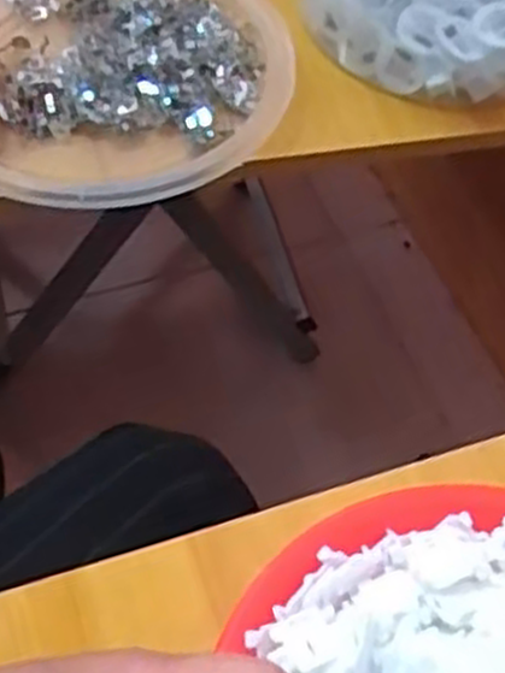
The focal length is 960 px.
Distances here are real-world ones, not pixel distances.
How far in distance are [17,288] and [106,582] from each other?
81.8 cm

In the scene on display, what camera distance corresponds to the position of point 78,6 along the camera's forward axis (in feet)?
1.980

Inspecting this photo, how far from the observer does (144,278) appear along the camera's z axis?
46.64 inches

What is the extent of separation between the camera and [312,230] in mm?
1226

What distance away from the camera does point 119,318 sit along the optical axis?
1.209 metres

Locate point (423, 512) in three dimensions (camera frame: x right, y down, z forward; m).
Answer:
(0.071, 0.074, 0.411)

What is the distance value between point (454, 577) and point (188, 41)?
14.10 inches

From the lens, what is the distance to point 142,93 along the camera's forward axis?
558mm

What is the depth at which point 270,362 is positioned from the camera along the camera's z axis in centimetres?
121.4

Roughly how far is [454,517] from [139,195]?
9.05 inches

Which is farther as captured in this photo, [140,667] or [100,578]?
[100,578]

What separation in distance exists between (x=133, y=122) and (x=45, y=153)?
0.054 meters

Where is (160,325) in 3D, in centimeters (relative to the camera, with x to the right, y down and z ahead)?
(-11.8, -1.4, 122.3)

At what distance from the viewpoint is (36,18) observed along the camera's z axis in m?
0.600

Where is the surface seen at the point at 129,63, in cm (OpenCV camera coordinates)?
(-7.4, -16.5, 57.1)

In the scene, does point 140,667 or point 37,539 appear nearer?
point 140,667

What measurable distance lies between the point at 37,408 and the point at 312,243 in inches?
16.51

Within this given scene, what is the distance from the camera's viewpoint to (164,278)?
1.228m

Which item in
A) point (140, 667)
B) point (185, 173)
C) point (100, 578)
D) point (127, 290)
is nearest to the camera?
point (140, 667)

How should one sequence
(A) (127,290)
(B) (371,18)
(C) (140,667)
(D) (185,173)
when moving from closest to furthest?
(C) (140,667) < (D) (185,173) < (B) (371,18) < (A) (127,290)

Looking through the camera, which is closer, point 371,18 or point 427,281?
point 371,18

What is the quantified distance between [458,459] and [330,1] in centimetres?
31.2

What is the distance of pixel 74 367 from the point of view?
3.380 feet
